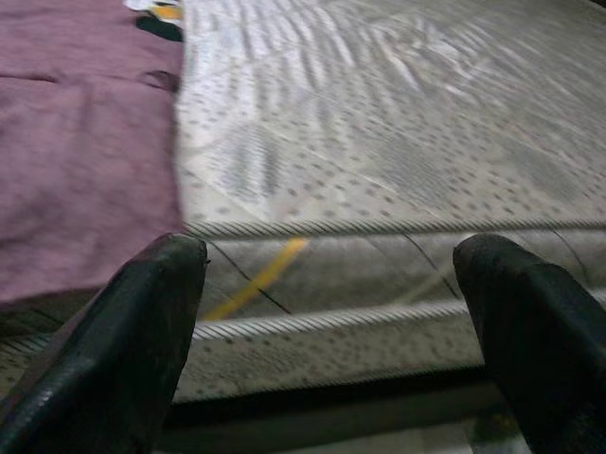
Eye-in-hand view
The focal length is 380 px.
**Question:** Pixel (497, 375) — depth?
**Answer:** 8.3 centimeters

**Question:** From this vantage point, how far off is pixel (154, 215)?
**Answer:** 23.7 centimeters

**Question:** So how far away from us is pixel (261, 56) in this picture?
**Answer:** 48.1 centimeters

**Question:** How far into the scene is pixel (478, 327), counting from the camera?
**Answer:** 9.3 centimeters

**Question:** Which one's nearer, pixel (192, 264) or pixel (365, 225)?
**Answer:** pixel (192, 264)

**Question:** depth from camera for pixel (370, 62)
**Answer:** 52.7 centimeters

